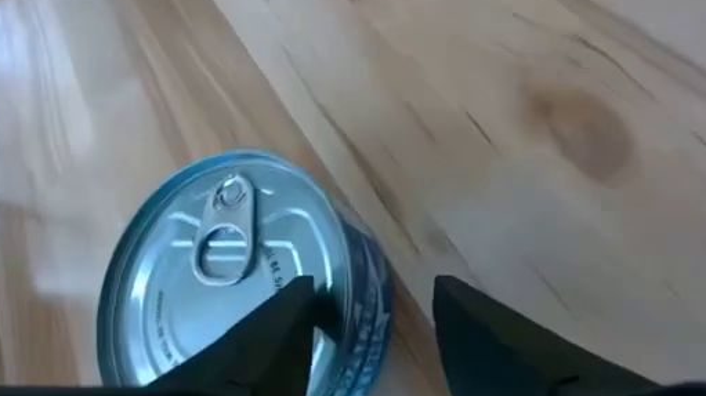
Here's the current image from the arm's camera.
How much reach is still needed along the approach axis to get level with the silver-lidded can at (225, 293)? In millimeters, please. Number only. 13
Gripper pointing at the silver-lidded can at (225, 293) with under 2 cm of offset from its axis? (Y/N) N
